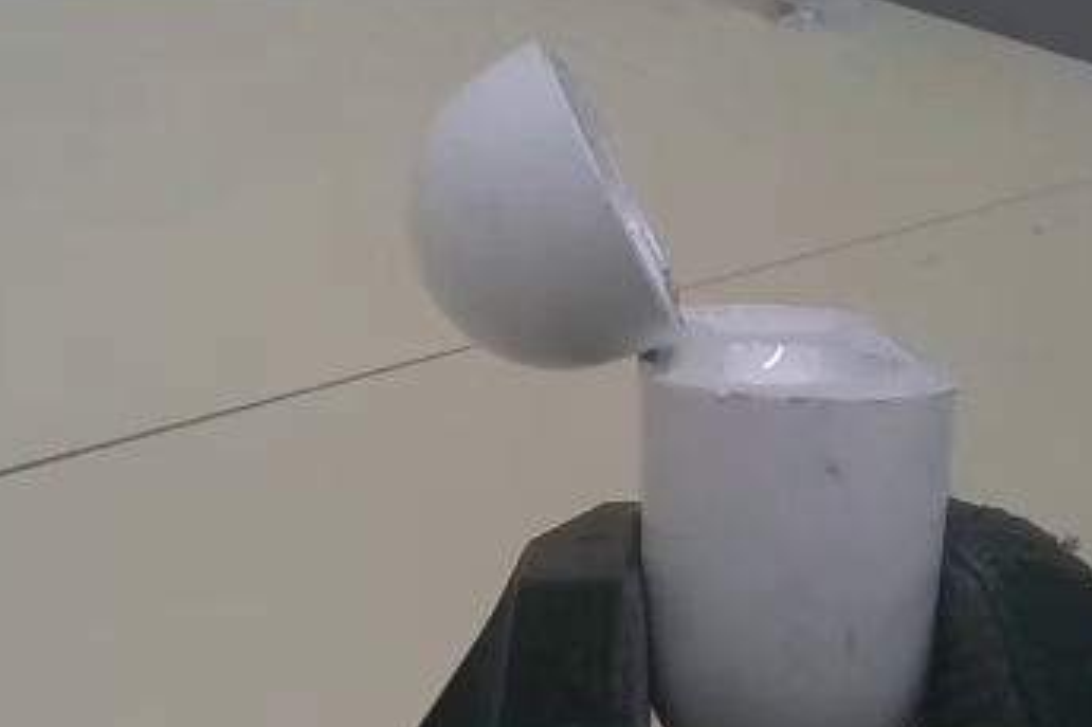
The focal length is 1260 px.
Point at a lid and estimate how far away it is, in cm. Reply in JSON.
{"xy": [541, 261], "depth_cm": 7.8}
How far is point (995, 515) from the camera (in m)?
0.085
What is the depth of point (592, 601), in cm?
7.4
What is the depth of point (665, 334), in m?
0.080
